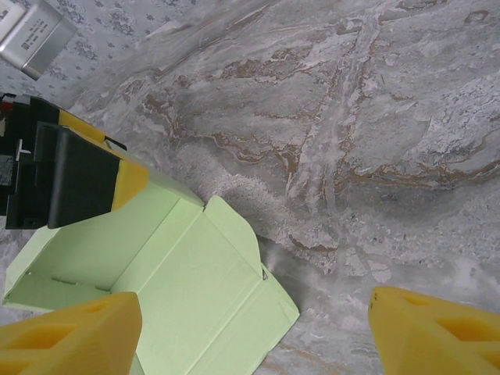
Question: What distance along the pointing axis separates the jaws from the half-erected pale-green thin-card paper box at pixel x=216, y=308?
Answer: around 11.8 centimeters

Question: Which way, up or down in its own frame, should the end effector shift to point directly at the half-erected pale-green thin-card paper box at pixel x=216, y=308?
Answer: down

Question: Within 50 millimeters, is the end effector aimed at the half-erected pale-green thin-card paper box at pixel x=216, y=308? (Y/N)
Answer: N

